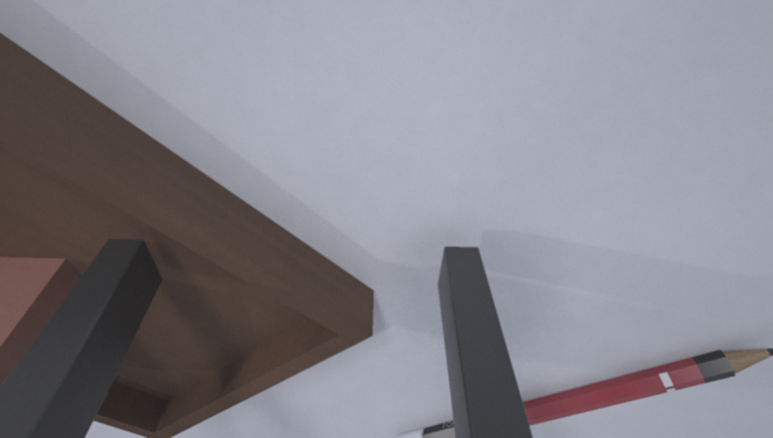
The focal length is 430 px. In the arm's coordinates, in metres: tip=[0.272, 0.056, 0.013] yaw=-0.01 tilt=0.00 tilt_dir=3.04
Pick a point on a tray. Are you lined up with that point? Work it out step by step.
Tray: pixel (197, 302)
Where the gripper would land: (303, 237)
Offset right in the image ≈ -0.031 m
Offset up in the image ≈ -0.023 m
Image right, in the arm's axes = (cos(yaw), sin(yaw)) = (cos(-0.01), sin(-0.01)) = (1.000, -0.010)
Image up, in the arm's axes = (-sin(yaw), cos(yaw)) = (0.010, 1.000)
Move = offset right · image right + offset up · image up = -0.031 · (1.000, -0.010) + (-0.023) · (0.010, 1.000) = (-0.031, -0.023) m
Goal = tip + move = (0.272, 0.056) + (-0.031, -0.023) = (0.241, 0.033) m
Distance to move = √((-0.031)² + (-0.023)²) = 0.039 m
Lined up (within 0.02 m)? 0.039 ≥ 0.02, so no
